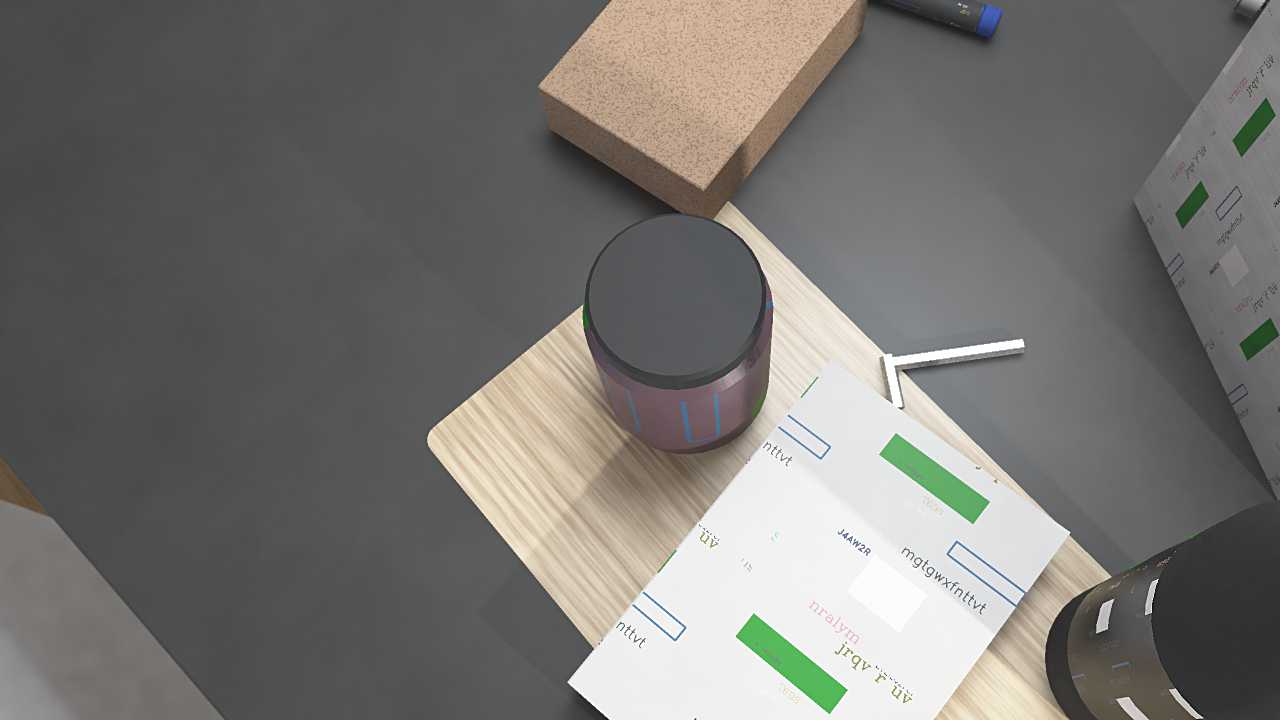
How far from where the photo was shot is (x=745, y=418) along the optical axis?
563 millimetres

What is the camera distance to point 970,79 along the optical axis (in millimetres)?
644

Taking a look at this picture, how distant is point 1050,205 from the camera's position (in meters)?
0.616

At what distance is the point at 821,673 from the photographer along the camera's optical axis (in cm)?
51.4

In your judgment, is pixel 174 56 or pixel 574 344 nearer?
pixel 574 344

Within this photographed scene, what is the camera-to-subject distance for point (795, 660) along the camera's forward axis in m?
0.517

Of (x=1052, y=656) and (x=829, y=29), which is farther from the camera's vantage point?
(x=829, y=29)

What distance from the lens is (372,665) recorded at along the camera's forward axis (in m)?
0.566

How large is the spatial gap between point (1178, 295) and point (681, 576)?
11.59 inches

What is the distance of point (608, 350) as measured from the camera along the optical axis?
48.7 centimetres

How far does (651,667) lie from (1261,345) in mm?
314

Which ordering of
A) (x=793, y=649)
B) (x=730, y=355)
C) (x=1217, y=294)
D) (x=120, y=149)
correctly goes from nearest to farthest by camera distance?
(x=730, y=355), (x=793, y=649), (x=1217, y=294), (x=120, y=149)

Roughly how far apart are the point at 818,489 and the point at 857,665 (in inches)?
3.18

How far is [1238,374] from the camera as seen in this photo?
1.829 feet

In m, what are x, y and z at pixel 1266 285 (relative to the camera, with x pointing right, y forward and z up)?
(0.276, 0.512, 0.033)

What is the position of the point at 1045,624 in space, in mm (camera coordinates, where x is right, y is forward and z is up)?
(190, 546, -124)

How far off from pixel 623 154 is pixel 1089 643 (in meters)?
0.327
